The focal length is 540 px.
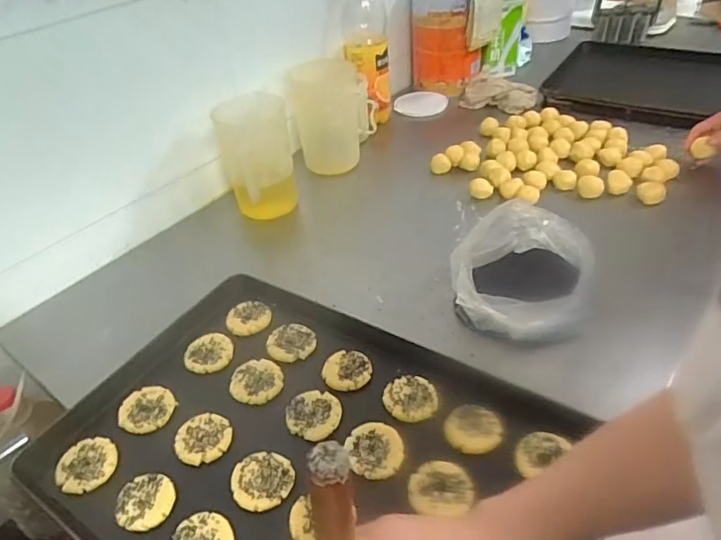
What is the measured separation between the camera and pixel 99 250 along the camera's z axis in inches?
37.45

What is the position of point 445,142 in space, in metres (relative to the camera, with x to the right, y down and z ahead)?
(0.208, -0.312, 1.313)

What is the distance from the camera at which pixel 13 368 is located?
0.870 meters

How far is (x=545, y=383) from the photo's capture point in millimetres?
706

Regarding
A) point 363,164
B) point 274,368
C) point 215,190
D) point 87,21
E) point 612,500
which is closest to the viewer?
point 612,500

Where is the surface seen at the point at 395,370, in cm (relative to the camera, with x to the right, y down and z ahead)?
(4.6, 13.0, 69.4)

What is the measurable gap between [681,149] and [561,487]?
0.856 metres

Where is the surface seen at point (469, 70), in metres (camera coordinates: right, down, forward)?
(0.289, -0.530, 1.426)

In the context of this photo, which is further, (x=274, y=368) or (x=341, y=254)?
(x=341, y=254)

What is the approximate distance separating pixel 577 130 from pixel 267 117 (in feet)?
2.077

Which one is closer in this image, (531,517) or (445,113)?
(531,517)

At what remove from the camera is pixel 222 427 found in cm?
65.3

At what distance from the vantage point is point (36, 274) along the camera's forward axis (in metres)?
0.873

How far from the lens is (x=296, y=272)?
111.3 centimetres

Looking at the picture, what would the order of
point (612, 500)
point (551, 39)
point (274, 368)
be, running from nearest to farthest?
point (612, 500) → point (274, 368) → point (551, 39)

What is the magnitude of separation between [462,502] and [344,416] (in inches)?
6.59

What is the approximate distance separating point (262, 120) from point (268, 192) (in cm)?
12.6

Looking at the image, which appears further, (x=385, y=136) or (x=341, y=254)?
(x=385, y=136)

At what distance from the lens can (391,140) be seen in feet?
4.241

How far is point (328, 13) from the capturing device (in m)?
1.175

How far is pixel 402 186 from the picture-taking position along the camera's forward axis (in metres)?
1.258

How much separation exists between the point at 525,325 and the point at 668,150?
1.872 ft

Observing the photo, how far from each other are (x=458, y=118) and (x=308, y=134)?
17.15 inches
